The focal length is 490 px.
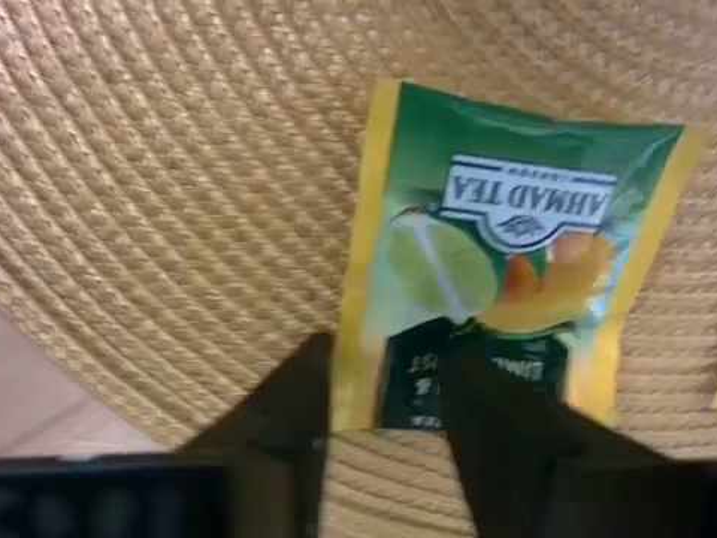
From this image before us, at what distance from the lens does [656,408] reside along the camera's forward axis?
11.4 centimetres

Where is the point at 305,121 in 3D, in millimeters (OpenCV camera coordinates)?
(-10, -28, 92)

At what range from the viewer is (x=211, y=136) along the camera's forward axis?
0.091 metres

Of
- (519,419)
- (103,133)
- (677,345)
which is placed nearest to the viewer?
(519,419)

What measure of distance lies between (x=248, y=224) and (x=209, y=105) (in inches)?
0.92

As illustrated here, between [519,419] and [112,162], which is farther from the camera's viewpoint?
[112,162]

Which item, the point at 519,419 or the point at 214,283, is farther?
the point at 214,283

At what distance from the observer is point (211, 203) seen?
0.094 m

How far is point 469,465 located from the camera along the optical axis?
8.6cm

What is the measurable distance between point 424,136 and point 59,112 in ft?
0.222

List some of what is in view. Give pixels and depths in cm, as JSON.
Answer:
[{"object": "round woven mat", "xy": [133, 195], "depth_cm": 9.3}, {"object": "green-and-yellow tea sachet", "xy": [507, 269], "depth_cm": 9.5}]

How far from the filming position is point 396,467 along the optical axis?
0.113 m

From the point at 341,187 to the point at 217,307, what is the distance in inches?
1.40

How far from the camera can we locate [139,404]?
0.105 m

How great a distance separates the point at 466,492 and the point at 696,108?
8.7 centimetres

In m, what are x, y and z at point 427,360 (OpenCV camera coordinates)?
(0.014, 0.019, 0.099)

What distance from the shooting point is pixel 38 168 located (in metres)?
0.090

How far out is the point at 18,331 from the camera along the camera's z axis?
0.099 metres
